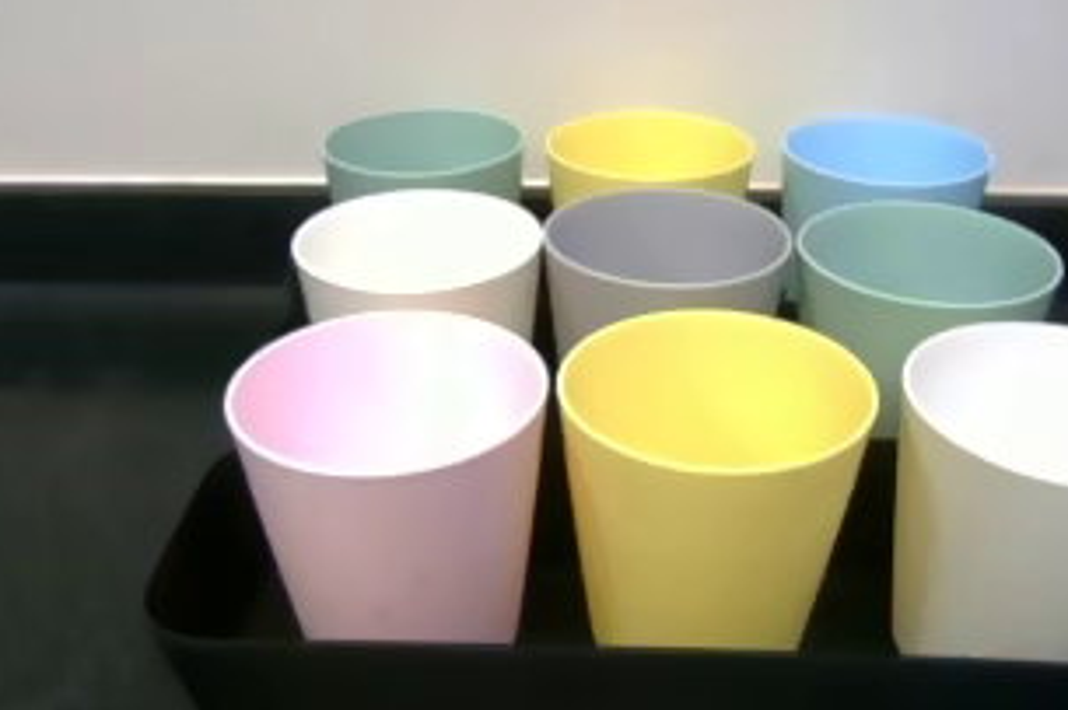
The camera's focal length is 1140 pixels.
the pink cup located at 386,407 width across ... 6.7 cm
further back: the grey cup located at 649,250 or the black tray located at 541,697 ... The grey cup
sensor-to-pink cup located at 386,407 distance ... 30.6 cm
